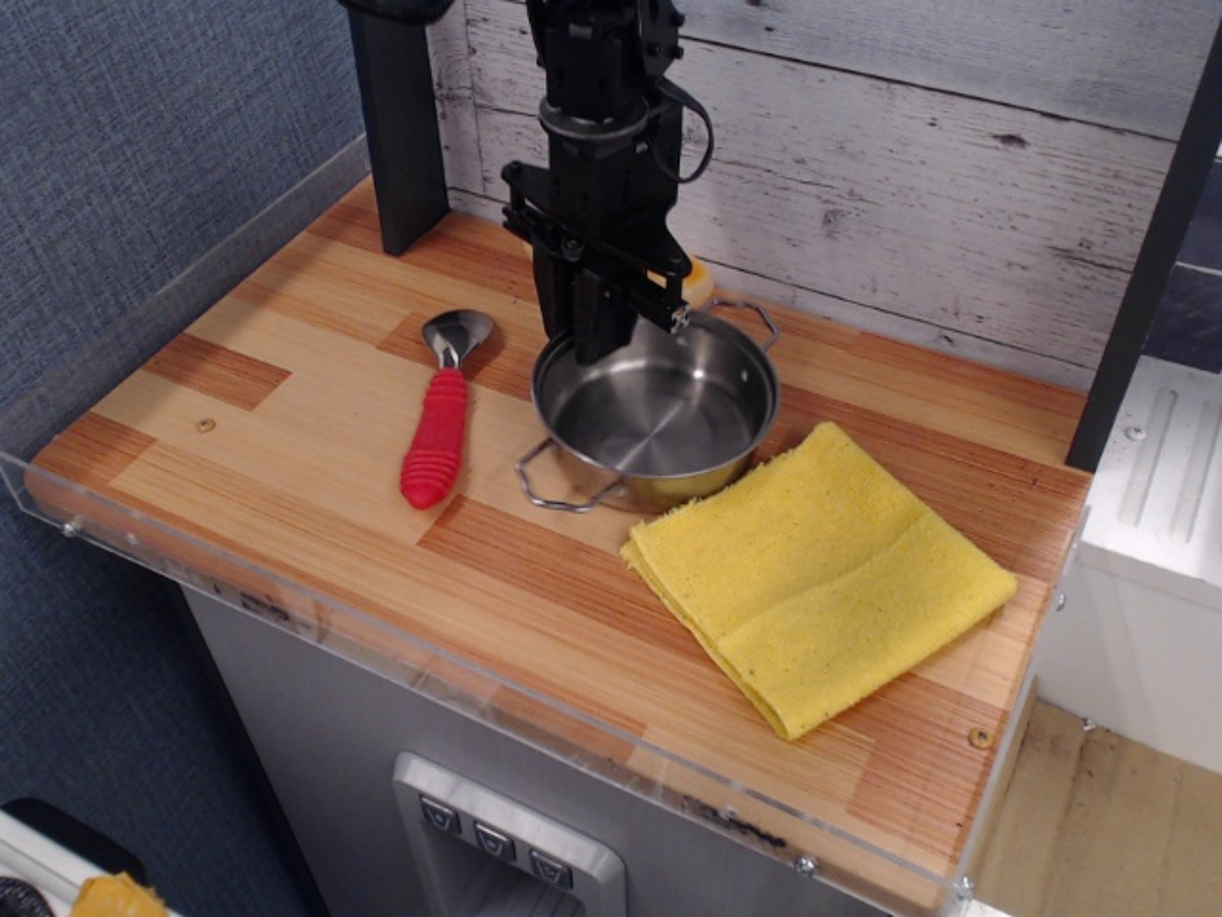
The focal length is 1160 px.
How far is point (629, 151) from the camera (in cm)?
43.6
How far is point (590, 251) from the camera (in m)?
0.472
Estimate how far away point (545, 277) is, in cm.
48.1
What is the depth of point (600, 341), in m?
0.476
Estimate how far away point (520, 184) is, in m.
0.475
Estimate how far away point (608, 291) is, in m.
0.458
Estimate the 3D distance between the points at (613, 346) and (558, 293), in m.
0.033
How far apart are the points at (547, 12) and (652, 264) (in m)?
0.097
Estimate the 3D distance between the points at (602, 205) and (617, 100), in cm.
4.2
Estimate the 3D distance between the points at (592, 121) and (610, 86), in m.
0.015
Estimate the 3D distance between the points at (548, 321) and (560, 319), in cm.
0.5
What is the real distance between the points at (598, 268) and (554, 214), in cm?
2.8
